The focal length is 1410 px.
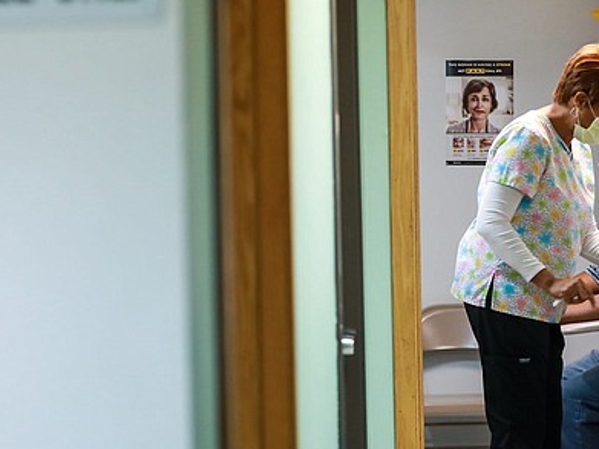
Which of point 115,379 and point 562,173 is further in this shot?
point 562,173

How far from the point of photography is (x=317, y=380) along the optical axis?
8.52ft

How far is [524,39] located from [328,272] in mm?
3690

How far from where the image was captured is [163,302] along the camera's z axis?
69.0 inches

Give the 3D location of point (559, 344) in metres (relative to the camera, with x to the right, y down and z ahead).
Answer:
(0.78, 0.36, 4.23)

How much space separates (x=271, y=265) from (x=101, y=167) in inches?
13.2

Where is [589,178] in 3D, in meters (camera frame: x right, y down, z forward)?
(0.88, -0.14, 4.27)

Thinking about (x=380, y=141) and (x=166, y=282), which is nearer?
(x=166, y=282)

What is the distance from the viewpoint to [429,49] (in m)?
6.35

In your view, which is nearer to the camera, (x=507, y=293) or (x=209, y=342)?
(x=209, y=342)

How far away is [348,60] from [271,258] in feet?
5.11

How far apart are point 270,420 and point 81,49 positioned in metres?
0.59

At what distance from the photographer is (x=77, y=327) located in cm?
178

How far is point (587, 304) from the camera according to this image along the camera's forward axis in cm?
544

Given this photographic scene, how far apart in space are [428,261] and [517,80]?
92 centimetres

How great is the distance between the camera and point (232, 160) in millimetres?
1919

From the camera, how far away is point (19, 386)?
1.81 meters

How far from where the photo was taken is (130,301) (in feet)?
5.78

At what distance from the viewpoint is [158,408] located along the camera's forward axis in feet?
5.78

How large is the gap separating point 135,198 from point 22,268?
0.58 ft

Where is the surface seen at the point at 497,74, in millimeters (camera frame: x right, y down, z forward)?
(889, -676, 6309)
